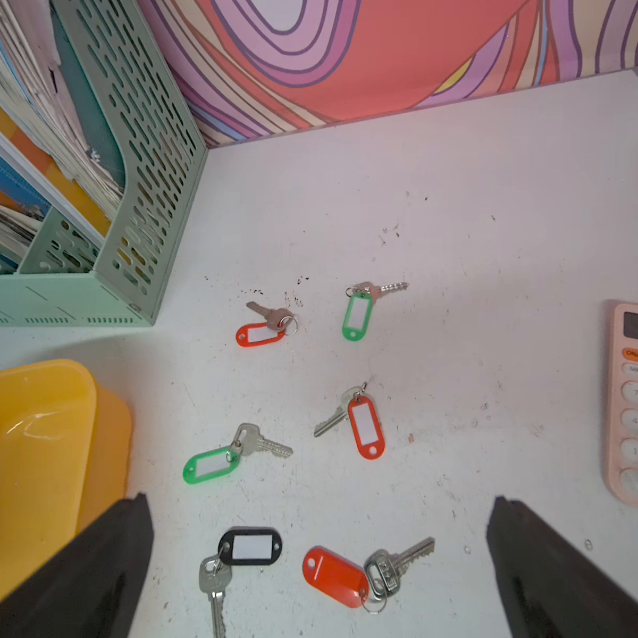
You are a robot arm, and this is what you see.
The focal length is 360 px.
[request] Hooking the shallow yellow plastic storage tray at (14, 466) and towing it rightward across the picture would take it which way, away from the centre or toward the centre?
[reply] toward the centre
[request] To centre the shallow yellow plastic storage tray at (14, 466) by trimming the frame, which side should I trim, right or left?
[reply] right
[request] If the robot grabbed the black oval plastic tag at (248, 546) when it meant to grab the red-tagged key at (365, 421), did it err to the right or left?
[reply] left
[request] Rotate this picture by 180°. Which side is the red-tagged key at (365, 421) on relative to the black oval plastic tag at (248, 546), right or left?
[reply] left
